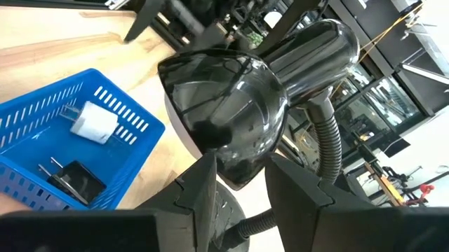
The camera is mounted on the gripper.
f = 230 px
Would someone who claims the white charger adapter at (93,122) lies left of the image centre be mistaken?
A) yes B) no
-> B
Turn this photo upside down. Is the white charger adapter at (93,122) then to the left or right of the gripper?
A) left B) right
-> B
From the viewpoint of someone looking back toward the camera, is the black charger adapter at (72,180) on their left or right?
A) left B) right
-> B
